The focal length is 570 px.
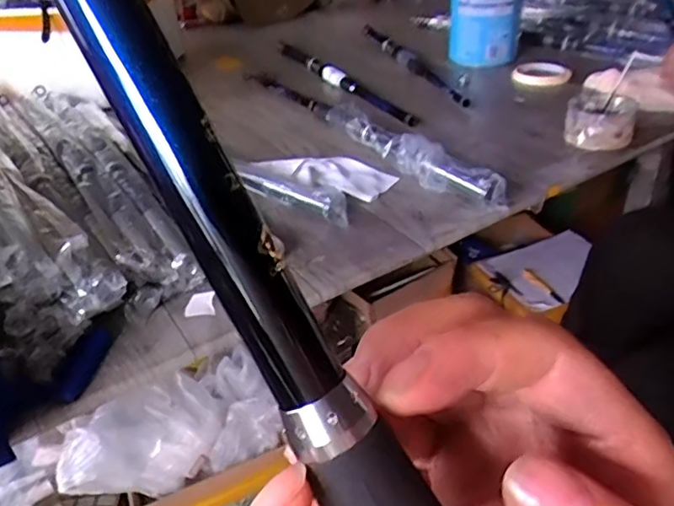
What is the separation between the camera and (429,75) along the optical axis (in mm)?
922

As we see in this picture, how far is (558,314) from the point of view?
3.967 ft

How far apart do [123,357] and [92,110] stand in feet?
1.750

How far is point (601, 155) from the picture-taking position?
715mm

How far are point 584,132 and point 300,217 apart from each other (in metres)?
0.381

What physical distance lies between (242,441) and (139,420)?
0.573 ft

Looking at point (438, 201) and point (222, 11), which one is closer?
point (438, 201)

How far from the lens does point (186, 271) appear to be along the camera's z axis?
20.21 inches

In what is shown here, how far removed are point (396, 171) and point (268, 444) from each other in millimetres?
560

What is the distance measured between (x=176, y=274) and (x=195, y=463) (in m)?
0.534

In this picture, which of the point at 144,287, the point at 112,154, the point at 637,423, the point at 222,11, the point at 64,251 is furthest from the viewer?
the point at 222,11

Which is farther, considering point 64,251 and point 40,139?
point 40,139

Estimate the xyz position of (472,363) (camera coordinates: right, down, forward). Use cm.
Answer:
(2.9, 2.4, 12.2)

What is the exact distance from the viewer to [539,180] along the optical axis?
0.682 meters

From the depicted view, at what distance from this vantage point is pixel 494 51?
944 mm

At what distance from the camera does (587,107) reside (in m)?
0.718

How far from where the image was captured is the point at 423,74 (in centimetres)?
93.3

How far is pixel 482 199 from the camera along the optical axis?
605 millimetres

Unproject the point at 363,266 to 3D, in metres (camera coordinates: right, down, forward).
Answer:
(0.026, 0.013, 0.549)

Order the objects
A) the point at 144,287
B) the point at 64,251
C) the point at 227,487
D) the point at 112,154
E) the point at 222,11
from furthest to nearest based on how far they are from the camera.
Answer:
1. the point at 222,11
2. the point at 227,487
3. the point at 112,154
4. the point at 144,287
5. the point at 64,251

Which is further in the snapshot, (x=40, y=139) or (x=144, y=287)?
(x=40, y=139)

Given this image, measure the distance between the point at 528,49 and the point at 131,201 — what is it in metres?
0.921

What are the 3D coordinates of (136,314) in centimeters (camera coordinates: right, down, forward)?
(-17.8, 5.4, 50.2)
